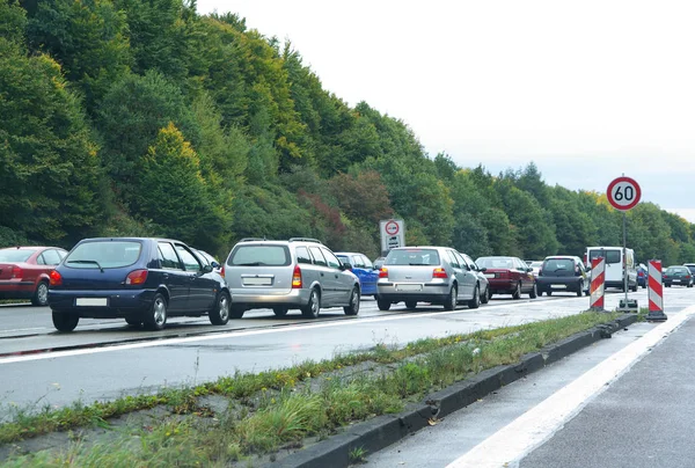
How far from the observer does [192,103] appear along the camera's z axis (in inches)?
2832

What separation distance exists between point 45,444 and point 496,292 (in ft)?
102

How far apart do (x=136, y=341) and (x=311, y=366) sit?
482 cm

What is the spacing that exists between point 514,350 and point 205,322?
28.0 feet

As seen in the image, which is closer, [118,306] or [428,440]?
[428,440]

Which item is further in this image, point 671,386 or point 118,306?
point 118,306

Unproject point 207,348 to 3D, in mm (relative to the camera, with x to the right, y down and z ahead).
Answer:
(-1790, 1463, 12984)

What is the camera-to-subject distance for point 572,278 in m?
40.0

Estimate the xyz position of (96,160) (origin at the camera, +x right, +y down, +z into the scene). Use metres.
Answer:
(-13.34, -3.91, 53.88)

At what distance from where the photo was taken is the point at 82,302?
15094 millimetres

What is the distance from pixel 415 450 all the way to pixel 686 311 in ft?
70.3

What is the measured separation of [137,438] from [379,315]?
17.5m

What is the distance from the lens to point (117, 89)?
2379 inches

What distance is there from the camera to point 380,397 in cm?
748

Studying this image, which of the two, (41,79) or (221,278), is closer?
(221,278)

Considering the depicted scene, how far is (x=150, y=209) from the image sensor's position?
60375 mm

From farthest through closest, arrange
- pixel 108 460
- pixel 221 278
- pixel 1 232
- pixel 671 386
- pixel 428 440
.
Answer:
pixel 1 232, pixel 221 278, pixel 671 386, pixel 428 440, pixel 108 460

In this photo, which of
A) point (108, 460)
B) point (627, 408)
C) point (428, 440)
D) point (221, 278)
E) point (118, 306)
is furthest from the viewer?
point (221, 278)

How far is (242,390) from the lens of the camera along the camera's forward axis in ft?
25.5

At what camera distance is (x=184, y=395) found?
7.36 m

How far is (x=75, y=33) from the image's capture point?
60469 millimetres

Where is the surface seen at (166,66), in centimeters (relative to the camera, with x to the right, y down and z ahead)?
(-1277, -1179, 7131)

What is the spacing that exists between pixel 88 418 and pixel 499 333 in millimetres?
9111
